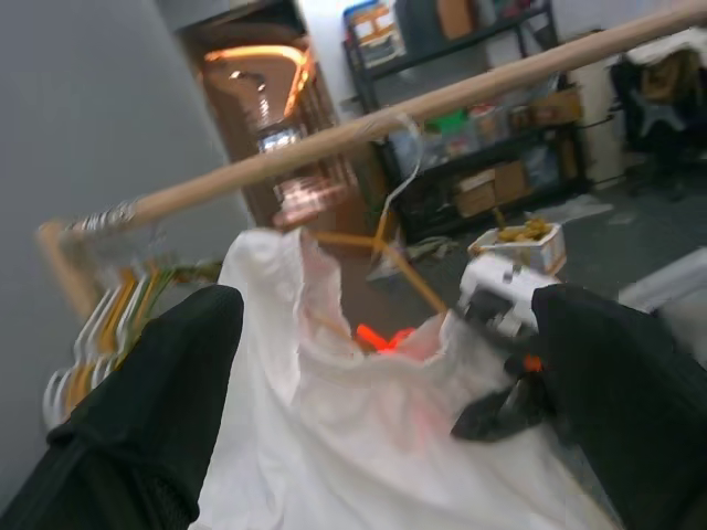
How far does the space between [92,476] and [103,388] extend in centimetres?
1.2

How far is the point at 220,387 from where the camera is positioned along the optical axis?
0.085 metres

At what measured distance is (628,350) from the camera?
0.071m

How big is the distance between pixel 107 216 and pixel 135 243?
3.6 centimetres

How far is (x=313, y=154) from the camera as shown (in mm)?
409

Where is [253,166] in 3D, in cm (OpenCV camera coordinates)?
(-9.6, -9.8, 41.9)

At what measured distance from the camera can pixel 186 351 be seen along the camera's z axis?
71 mm

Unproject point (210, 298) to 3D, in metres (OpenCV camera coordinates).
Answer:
(-0.029, 0.006, 0.089)

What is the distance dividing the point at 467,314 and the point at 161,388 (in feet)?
0.734

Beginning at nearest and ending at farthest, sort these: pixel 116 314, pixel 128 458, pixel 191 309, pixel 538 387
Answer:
pixel 128 458
pixel 191 309
pixel 538 387
pixel 116 314

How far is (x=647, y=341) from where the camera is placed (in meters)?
0.070

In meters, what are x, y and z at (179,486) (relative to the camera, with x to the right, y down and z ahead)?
(-0.028, 0.035, 0.068)

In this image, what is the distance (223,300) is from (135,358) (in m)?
0.025

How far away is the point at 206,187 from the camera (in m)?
0.430

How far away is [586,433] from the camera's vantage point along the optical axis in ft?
0.277

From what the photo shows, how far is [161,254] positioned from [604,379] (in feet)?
1.473

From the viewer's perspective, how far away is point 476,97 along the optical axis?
15.22 inches

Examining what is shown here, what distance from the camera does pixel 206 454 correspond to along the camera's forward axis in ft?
0.254

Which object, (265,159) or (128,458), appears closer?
(128,458)

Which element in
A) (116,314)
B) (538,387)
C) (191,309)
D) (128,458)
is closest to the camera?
(128,458)

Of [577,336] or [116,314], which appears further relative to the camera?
[116,314]

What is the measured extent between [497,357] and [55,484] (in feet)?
0.826

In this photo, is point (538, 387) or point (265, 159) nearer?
point (538, 387)
